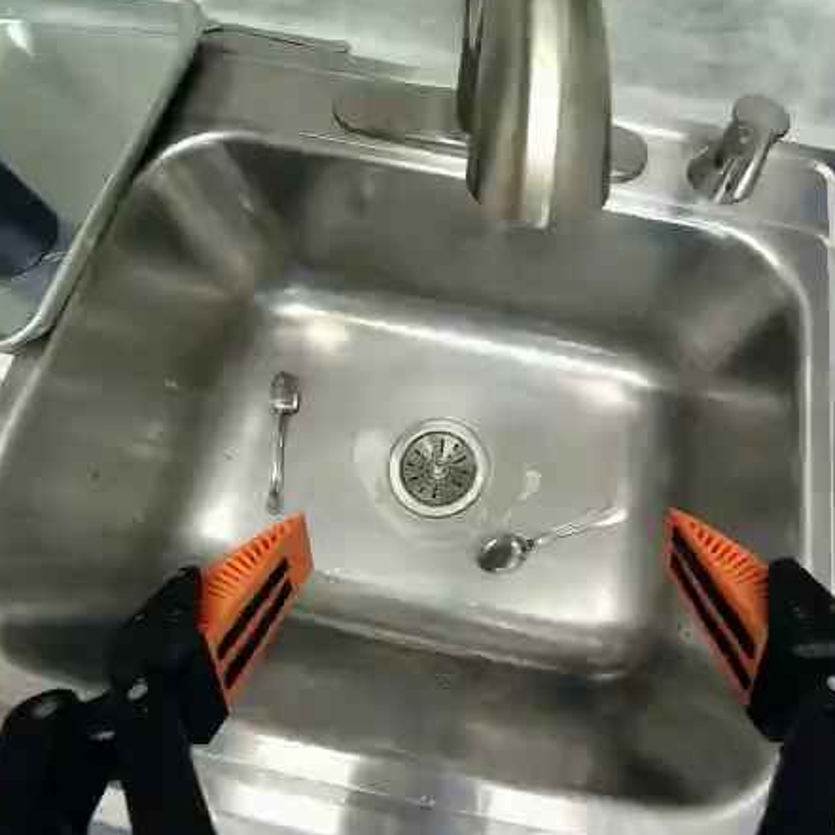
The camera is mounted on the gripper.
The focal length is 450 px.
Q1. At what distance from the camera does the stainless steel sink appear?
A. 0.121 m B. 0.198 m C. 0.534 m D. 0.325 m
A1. C. 0.534 m

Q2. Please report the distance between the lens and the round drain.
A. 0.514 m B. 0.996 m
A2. A. 0.514 m

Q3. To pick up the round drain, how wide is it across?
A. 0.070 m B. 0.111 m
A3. B. 0.111 m

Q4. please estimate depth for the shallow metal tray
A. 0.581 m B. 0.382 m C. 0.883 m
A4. B. 0.382 m

